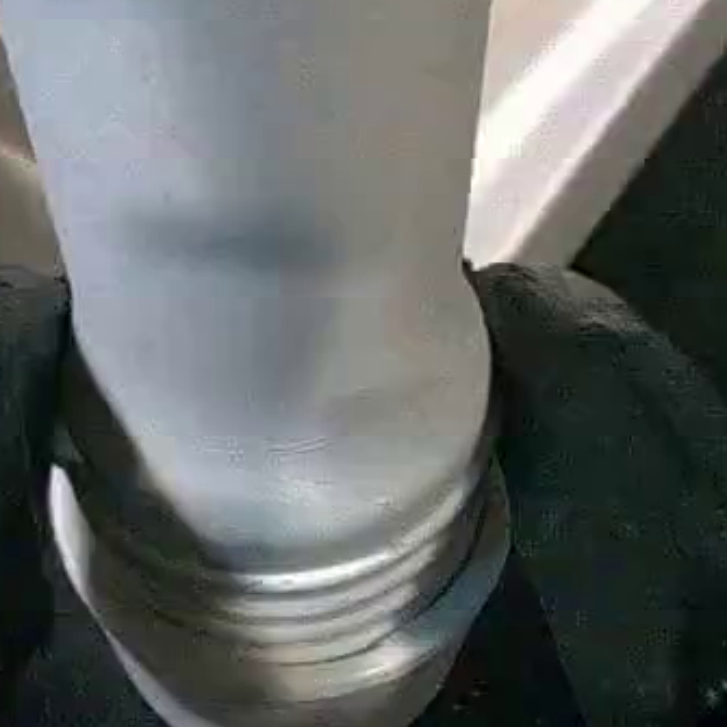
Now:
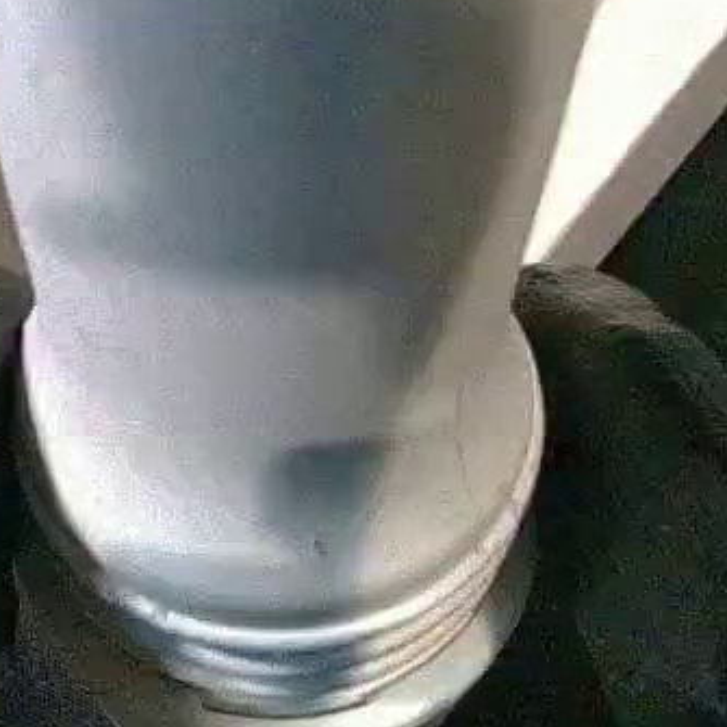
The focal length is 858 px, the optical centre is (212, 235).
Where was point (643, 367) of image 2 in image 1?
on the gripper
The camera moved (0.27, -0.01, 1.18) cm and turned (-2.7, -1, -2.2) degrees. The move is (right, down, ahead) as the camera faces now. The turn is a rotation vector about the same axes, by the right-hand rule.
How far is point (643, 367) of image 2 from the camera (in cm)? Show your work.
Match in image 1: it moves with the camera, so can't triangulate
Depth by eye ~ 7.5 cm
